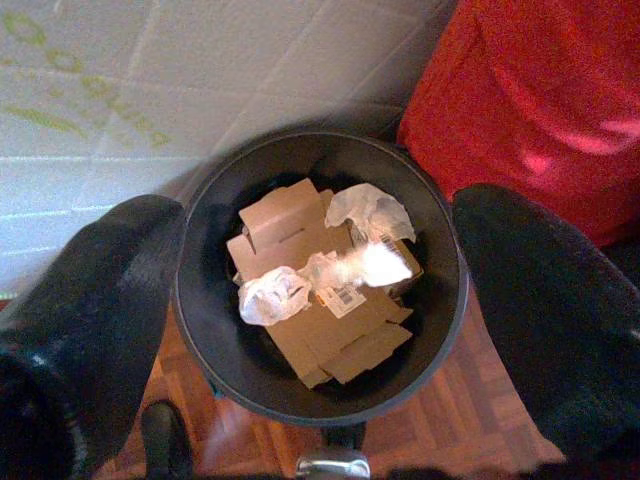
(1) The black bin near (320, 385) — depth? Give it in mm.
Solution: 438mm
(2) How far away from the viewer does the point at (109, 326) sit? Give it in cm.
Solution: 6.4cm
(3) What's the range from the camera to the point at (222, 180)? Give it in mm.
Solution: 406mm
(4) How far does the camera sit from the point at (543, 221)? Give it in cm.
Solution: 7.5cm
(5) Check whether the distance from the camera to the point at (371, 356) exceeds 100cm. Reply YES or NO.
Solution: NO
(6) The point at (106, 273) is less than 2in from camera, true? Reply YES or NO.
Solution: NO
